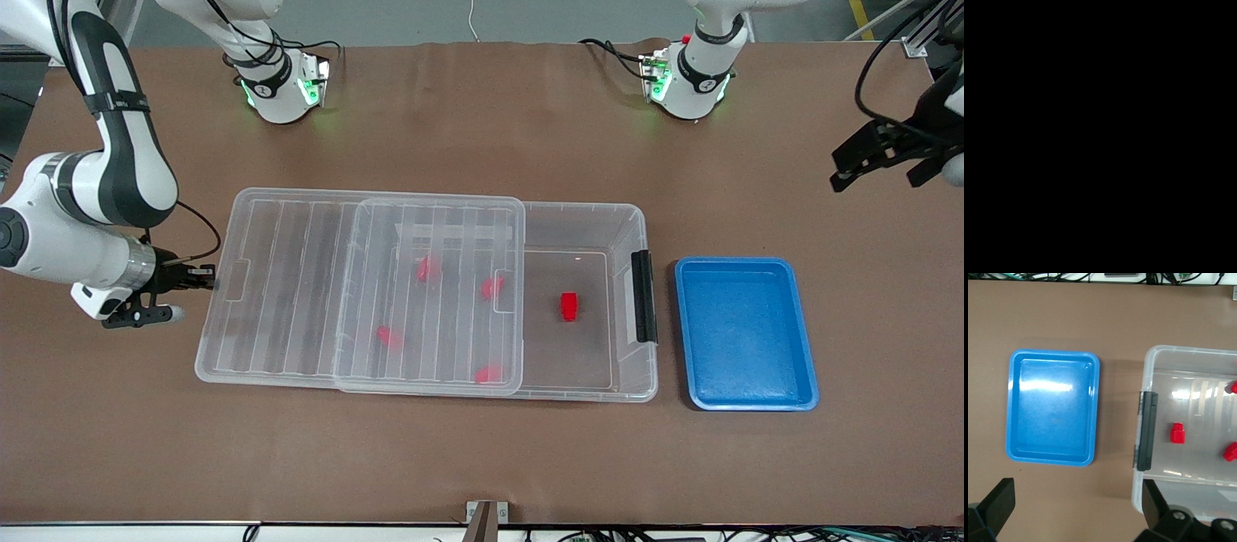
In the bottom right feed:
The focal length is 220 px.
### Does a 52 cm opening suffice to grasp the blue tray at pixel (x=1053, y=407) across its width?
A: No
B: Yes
B

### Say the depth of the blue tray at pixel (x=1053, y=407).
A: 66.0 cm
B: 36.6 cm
A

